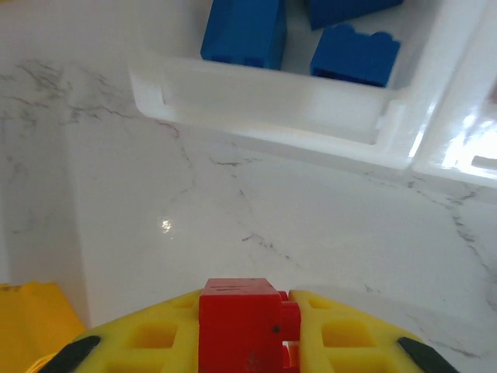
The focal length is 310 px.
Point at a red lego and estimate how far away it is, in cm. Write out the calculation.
Location: (238, 310)
Endpoints: (199, 325), (300, 325)
Apparent span = 300 - 199 = 101 px
Real span: about 2.4 cm
Depth = focal length * real span / apparent span = 310 * 2.4 / 101 = 7.4 cm
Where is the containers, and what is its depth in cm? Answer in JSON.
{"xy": [272, 109], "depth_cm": 12.0}
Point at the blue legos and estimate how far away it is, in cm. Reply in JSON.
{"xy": [354, 54], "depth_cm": 12.2}
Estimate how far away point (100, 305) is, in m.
0.156
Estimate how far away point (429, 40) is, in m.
0.089
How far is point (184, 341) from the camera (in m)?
0.062
